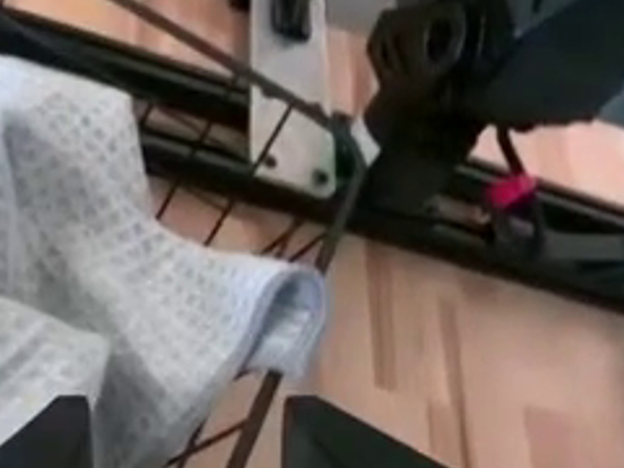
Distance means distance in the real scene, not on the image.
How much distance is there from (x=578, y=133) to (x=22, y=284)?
19.58 inches

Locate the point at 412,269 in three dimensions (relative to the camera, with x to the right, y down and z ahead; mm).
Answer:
(52, 20, 495)

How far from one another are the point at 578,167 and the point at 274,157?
0.258 m

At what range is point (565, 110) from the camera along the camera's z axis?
0.423 metres

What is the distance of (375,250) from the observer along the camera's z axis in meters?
0.490

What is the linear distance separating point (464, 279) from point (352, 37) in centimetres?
18.4

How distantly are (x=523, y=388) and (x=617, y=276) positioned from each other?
0.317ft

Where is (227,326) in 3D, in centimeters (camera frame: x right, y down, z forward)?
(-2.7, 2.9, 26.3)

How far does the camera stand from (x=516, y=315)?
0.513 m

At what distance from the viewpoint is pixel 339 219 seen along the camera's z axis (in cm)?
42.3

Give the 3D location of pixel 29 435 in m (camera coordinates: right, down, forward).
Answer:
(-0.030, 0.022, 0.085)

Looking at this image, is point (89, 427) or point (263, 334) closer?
point (89, 427)

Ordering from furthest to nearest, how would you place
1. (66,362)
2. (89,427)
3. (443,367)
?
(443,367), (66,362), (89,427)

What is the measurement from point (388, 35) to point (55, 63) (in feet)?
0.562

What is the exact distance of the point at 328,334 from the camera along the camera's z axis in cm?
43.9

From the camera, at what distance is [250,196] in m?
0.462

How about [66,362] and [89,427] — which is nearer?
[89,427]

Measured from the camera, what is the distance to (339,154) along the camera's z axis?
48.3 cm

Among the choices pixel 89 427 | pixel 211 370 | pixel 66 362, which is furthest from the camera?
pixel 211 370

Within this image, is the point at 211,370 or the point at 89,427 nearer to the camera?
the point at 89,427

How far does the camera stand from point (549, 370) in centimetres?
49.9

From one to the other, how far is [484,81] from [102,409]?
23.5 cm

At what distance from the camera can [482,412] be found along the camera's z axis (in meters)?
0.457
